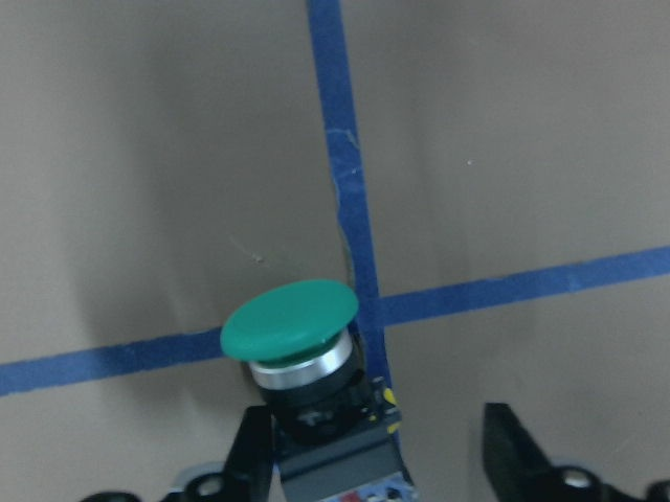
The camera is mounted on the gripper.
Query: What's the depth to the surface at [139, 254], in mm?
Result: 145 millimetres
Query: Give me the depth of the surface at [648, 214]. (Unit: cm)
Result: 16.5 centimetres
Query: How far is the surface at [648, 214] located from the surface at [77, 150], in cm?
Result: 18.2 centimetres
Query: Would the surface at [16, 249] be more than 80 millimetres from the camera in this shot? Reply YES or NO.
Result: YES
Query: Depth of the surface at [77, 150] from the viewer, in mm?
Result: 138 millimetres
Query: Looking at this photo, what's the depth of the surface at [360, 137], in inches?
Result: 5.8 inches
